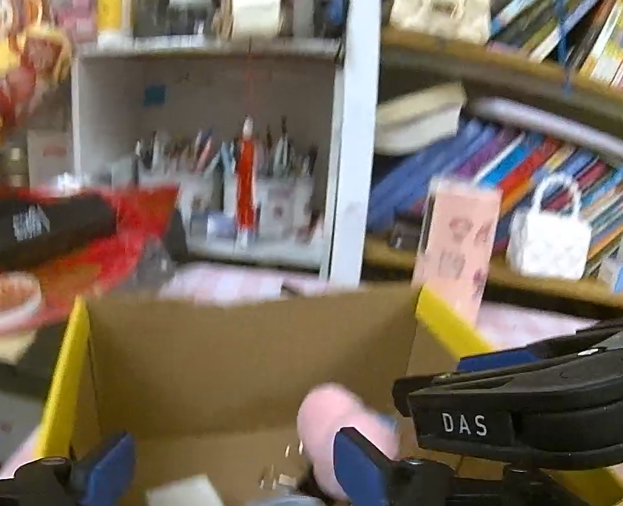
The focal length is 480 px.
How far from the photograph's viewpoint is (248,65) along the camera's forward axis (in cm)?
86.2

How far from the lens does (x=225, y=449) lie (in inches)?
12.80

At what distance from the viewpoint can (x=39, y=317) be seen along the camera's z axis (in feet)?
1.399

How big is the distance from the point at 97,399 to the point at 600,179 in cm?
73.6

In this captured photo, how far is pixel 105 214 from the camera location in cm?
54.9

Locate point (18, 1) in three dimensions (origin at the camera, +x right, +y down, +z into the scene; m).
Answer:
(-0.412, -0.400, 0.552)

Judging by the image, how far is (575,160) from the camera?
25.71 inches

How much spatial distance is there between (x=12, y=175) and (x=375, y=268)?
2.323ft

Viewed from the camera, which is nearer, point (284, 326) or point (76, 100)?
point (284, 326)

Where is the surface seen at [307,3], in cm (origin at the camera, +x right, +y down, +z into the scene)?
(0.7, -37.8, 65.9)

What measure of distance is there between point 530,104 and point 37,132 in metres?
0.807

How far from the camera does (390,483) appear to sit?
10.2 centimetres

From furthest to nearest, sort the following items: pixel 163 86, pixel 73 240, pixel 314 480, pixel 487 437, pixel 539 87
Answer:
pixel 163 86
pixel 539 87
pixel 73 240
pixel 314 480
pixel 487 437

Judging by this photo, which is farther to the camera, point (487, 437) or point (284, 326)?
point (284, 326)

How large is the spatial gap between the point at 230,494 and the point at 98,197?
432 millimetres

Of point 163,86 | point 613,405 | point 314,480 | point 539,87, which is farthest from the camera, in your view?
point 163,86

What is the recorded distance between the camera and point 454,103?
0.624 metres

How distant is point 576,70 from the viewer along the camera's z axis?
2.000ft

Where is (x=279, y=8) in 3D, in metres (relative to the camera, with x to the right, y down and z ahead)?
(-0.026, -0.283, 0.502)

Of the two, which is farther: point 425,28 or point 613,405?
point 425,28

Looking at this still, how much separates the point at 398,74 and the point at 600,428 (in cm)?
67.0

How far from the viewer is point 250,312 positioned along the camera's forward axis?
0.312m

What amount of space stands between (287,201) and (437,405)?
26.36 inches
